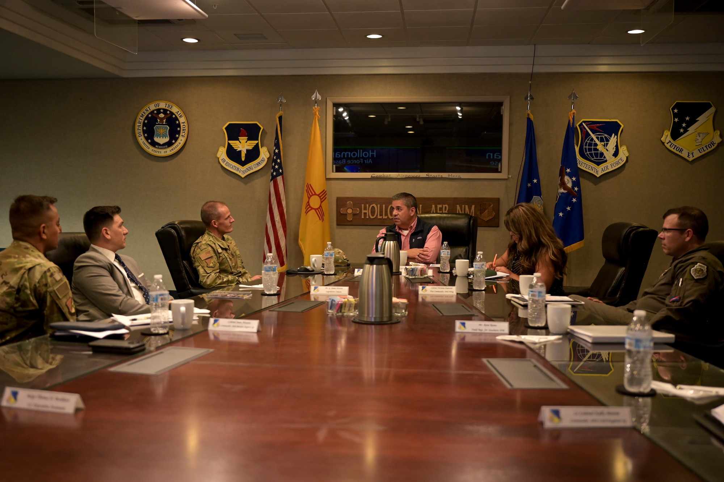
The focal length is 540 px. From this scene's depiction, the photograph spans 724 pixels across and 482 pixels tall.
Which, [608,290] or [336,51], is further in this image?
[336,51]

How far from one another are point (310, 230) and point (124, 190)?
2263 millimetres

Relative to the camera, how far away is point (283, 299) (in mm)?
2520

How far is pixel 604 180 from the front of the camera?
5699mm

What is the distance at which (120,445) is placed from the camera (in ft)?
2.95

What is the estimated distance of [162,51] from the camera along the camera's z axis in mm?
6016

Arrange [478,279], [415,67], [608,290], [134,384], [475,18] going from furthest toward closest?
[415,67] > [475,18] > [608,290] > [478,279] > [134,384]

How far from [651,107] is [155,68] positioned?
5395mm

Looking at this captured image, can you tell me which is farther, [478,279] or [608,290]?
[608,290]

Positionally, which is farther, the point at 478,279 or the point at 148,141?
the point at 148,141

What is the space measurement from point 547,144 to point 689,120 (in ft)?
4.69

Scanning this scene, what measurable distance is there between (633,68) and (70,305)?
567 centimetres

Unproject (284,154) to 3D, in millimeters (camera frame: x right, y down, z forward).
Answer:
(-869, -973, 6062)

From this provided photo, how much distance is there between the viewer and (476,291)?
2846 mm

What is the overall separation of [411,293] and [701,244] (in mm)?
1579

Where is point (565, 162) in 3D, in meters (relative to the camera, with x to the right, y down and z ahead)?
(2.11, -0.81, 5.57)

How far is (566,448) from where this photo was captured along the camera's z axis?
892 millimetres

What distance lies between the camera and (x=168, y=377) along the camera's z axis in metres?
1.27

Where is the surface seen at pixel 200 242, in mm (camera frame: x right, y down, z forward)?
(-1166, 10, 3881)

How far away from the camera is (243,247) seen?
6.17m

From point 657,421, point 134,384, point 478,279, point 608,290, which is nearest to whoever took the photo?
point 657,421

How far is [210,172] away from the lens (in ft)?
20.1

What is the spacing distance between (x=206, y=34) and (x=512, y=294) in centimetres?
426
